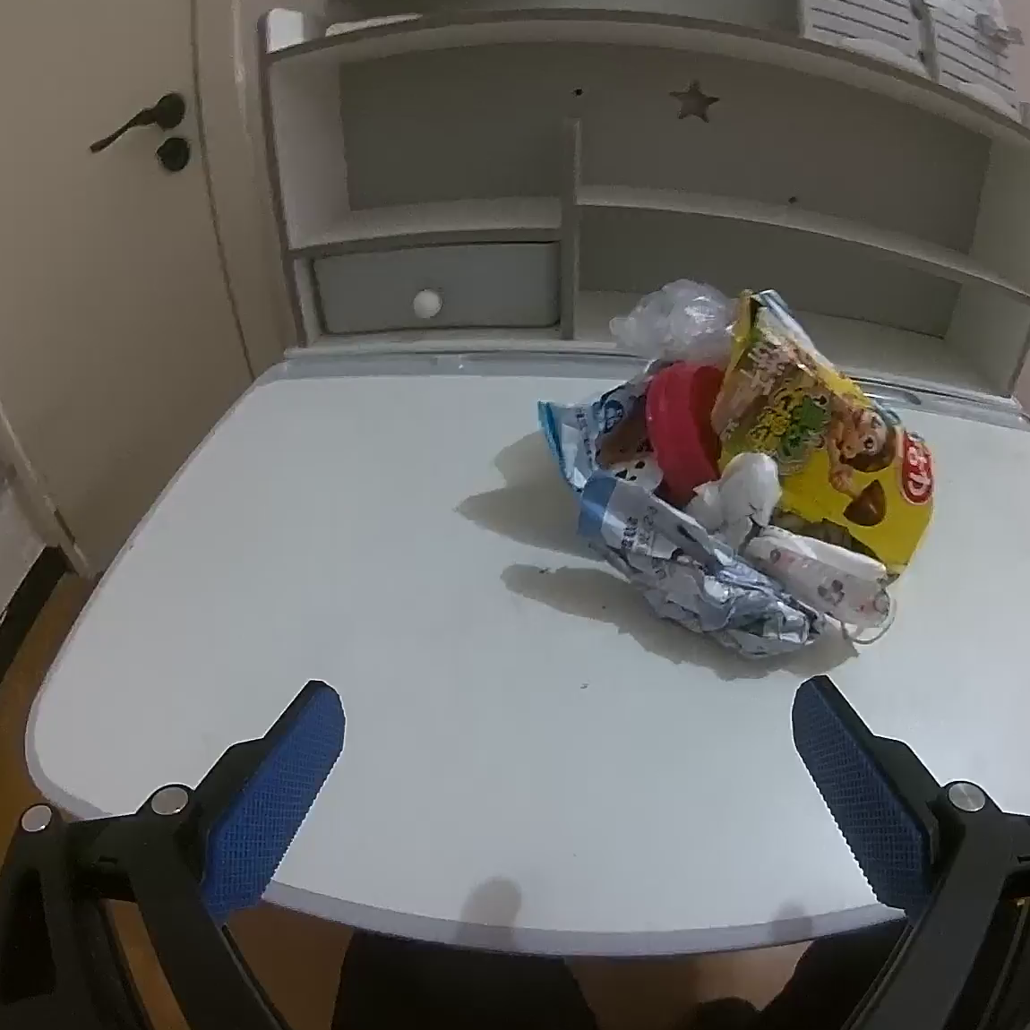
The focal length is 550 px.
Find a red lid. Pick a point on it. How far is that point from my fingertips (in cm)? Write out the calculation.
Where the fingertips would meet: at (560, 672), depth ≈ 13.1 cm
Red lid: at (681, 427), depth ≈ 26.3 cm
Forward = object depth - fingertip depth = 26.3 - 13.1 = 13.2 cm
Right of the fingertips ≈ 5.9 cm
Down from the fingertips ≈ -8.4 cm
Distance = sqrt(forward^2 + right^2 + down^2) = sqrt(13.2^2 + 5.9^2 + (-8.4)^2) = 16.7 cm
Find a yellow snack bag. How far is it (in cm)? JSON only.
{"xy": [837, 459], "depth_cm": 23.7}
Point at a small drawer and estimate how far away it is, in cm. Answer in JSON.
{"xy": [439, 293], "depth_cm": 45.4}
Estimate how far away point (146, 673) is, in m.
0.216
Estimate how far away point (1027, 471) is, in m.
0.351
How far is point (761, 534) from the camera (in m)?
0.251
